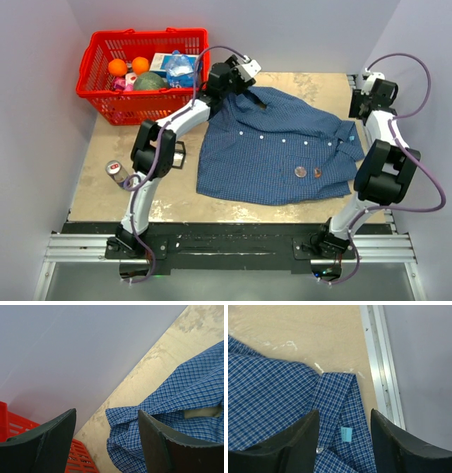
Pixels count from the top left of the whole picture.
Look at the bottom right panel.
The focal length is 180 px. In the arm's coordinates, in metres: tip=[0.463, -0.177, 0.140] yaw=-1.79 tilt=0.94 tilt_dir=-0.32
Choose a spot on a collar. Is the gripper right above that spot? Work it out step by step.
Collar: at (337, 394)
Going straight down, the gripper lands at: (335, 409)
Error right in the picture ~ 0.003 m
Error up in the picture ~ 0.020 m
Picture right, in the arm's axes = (cos(yaw), sin(yaw)) = (cos(-1.79), sin(-1.79)) = (-0.217, -0.976)
Picture up, in the arm's axes = (-sin(yaw), cos(yaw)) = (0.976, -0.217)
Move = error right * picture right + error up * picture up = 0.003 * (-0.217, -0.976) + 0.020 * (0.976, -0.217) = (0.019, -0.007) m
Goal = tip + move = (0.463, -0.177) + (0.019, -0.007) = (0.482, -0.184) m
Length of the move = sqrt(0.019**2 + (-0.007)**2) = 0.02025 m
Lined up (within 0.02 m)? 0.02025 >= 0.02, so no
